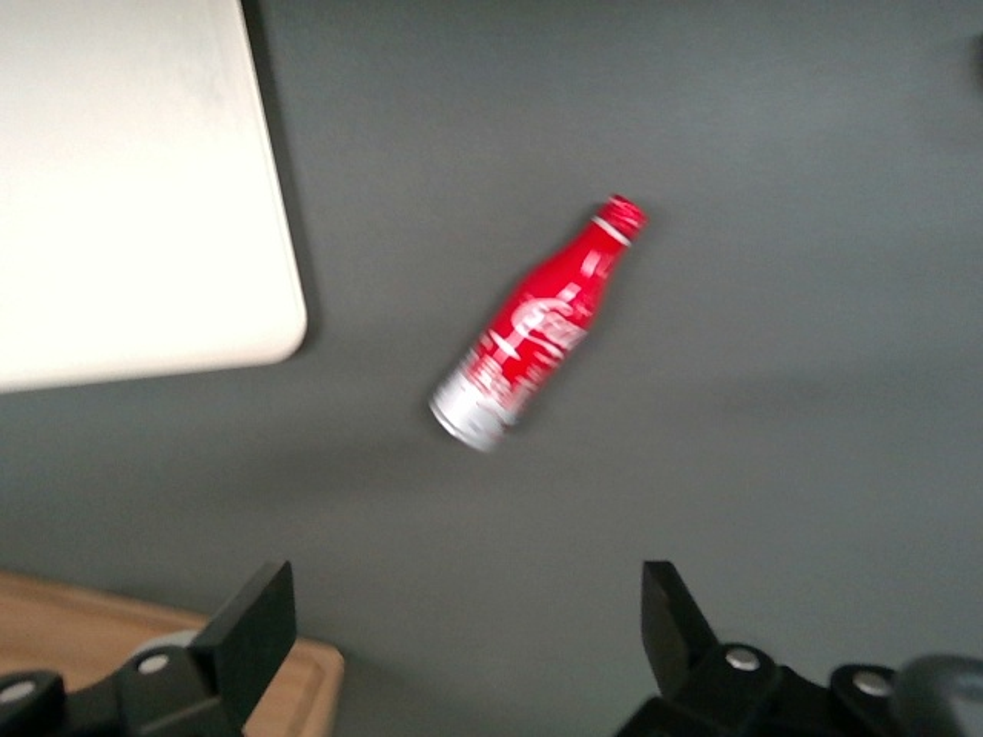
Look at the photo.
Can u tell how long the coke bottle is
18.9 cm

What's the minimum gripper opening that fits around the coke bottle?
5.4 cm

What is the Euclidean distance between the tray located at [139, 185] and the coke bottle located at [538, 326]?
28.5 cm

